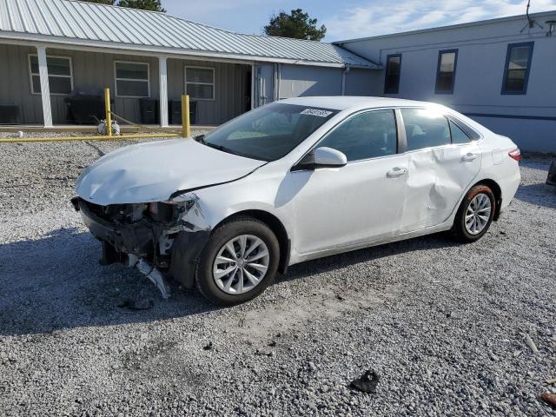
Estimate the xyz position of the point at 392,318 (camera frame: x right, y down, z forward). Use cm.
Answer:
(91, 87, 375)

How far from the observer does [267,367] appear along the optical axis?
3.03 metres

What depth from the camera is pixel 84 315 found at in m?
3.56

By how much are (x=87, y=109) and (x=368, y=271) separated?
548 inches

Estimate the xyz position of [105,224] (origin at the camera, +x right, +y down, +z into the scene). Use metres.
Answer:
(-1.33, 0.12, 3.65)

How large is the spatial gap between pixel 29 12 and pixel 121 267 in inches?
556

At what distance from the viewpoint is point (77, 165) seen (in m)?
9.06

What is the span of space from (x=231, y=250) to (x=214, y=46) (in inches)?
589

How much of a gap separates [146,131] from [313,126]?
492 inches

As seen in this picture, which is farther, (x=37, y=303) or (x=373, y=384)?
(x=37, y=303)

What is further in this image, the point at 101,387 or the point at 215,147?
the point at 215,147

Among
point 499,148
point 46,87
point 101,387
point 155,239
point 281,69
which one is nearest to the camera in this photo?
point 101,387

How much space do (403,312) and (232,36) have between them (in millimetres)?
18108

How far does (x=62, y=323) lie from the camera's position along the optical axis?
3441 mm

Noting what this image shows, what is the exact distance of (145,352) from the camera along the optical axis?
10.3 ft

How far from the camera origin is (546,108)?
15.1m

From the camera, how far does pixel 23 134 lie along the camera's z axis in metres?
13.6

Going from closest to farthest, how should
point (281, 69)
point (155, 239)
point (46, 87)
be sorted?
point (155, 239)
point (46, 87)
point (281, 69)

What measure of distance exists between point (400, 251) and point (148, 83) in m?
15.3

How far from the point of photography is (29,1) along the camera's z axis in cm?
1609

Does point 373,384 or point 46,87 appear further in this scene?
point 46,87

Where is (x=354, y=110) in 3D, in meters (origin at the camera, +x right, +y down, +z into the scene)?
(0.72, -0.92, 4.47)

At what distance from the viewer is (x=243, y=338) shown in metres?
3.38
